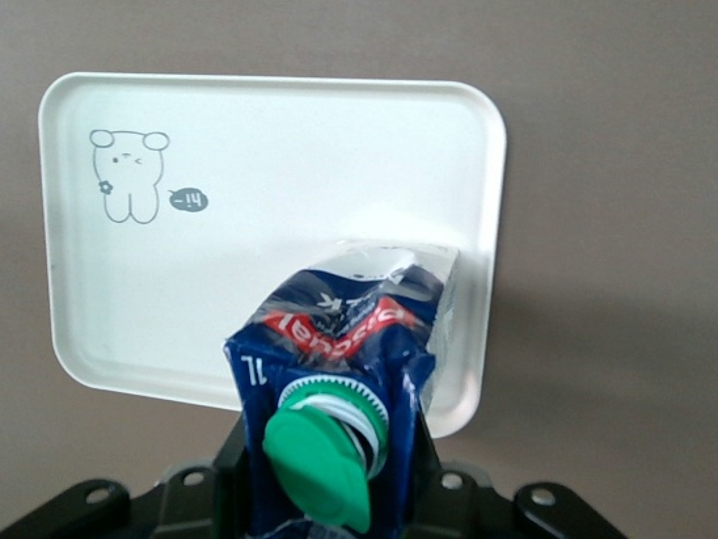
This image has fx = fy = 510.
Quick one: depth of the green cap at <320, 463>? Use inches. 4.6 in.
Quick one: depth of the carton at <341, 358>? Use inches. 5.0 in.
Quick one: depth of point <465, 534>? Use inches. 3.8 in.
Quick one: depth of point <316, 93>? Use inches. 12.3 in.
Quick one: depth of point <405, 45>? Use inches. 11.6 in.
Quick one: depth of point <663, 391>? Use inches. 11.8 in.
